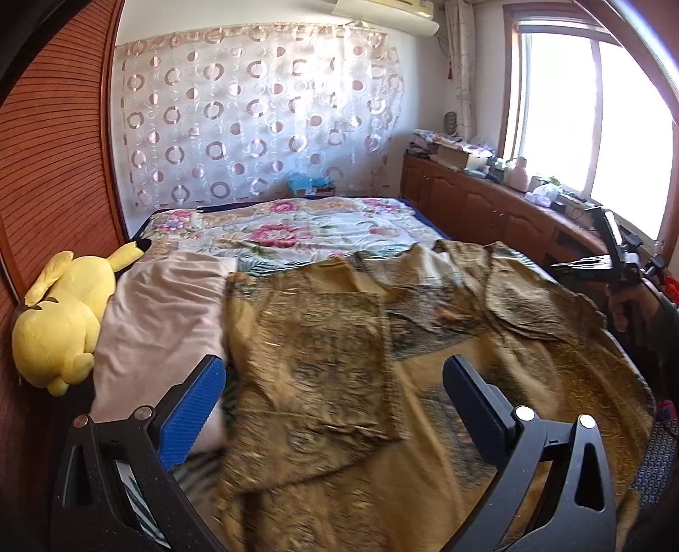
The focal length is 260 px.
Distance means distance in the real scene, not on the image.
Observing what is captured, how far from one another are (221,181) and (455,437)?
1.968 meters

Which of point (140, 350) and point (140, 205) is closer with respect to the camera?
point (140, 350)

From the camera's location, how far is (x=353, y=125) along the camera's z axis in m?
1.716

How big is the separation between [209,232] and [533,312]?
3.664 feet

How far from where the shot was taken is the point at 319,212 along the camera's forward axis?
122.9cm

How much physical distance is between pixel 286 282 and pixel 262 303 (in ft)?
0.162

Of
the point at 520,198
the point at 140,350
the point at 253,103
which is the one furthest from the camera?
the point at 253,103

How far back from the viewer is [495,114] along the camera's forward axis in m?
1.353

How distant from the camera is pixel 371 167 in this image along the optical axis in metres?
1.950

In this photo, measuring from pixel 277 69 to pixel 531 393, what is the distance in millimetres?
2055

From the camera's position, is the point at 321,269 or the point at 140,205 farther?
the point at 140,205

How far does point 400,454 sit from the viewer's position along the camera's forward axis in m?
0.149

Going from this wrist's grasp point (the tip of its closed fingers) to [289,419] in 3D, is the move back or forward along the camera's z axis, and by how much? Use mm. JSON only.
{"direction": "forward", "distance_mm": 31}

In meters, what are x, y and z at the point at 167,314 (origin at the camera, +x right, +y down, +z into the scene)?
(-0.164, 0.028, 0.223)

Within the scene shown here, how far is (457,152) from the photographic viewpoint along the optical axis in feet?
4.830

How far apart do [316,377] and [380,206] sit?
1305 millimetres

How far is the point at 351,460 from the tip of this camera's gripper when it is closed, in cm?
8.1

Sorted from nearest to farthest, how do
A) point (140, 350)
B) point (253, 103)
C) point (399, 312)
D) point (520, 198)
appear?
point (140, 350), point (399, 312), point (520, 198), point (253, 103)

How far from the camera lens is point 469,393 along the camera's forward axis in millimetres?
79

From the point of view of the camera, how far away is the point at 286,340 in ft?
0.748

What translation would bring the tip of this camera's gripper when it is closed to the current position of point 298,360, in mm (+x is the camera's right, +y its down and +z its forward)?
(-28, 27, 81)

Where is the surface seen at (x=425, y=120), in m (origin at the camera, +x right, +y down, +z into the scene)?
(0.792, -1.414, 1.824)

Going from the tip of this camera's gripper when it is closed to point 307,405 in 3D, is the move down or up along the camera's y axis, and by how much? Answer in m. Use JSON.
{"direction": "down", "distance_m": 0.051}

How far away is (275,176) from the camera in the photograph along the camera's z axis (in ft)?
5.893

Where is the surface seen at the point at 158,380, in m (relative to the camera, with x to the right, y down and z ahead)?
(-0.132, 0.072, 0.159)

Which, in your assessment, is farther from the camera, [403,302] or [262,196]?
[262,196]

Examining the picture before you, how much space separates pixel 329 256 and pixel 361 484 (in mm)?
775
